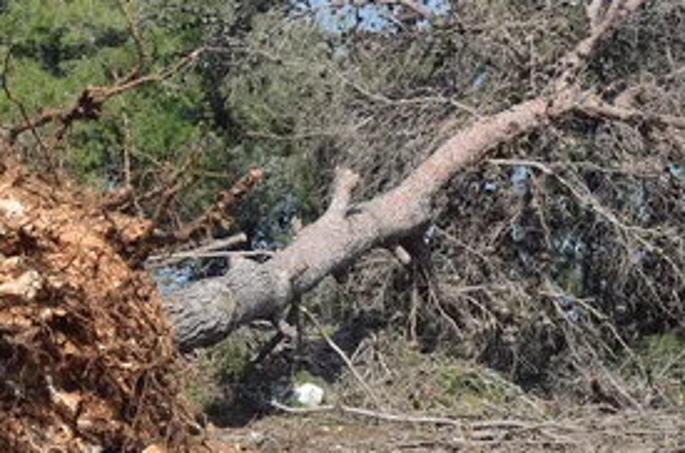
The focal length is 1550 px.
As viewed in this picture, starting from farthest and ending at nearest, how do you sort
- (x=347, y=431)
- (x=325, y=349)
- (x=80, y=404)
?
1. (x=325, y=349)
2. (x=347, y=431)
3. (x=80, y=404)

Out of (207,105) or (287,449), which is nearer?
(287,449)

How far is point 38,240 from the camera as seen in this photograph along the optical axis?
607 cm

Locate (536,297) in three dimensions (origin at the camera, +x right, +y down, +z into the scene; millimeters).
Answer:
(1164, 423, 9368)

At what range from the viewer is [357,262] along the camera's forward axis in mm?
9229

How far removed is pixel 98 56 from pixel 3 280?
577cm

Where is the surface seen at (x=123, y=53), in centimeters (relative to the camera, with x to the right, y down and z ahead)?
(-161, -127, 1128)

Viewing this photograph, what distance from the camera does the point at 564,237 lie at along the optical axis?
388 inches

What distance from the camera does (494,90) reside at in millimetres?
9971

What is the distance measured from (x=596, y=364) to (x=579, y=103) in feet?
5.24

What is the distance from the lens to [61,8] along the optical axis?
38.3 ft

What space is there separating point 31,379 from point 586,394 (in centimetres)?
378

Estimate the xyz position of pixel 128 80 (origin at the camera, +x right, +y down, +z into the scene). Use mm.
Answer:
(-926, -629, 6641)

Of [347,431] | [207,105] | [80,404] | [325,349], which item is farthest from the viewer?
[207,105]

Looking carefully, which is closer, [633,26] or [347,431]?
[347,431]

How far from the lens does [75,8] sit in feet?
38.1

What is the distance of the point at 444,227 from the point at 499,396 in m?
1.62

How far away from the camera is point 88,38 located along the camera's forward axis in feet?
37.8

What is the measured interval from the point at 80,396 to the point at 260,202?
566cm

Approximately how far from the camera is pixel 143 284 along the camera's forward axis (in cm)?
637

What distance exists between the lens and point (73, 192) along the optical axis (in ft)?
20.9

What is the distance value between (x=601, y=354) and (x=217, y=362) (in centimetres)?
231

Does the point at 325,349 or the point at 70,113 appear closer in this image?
the point at 70,113
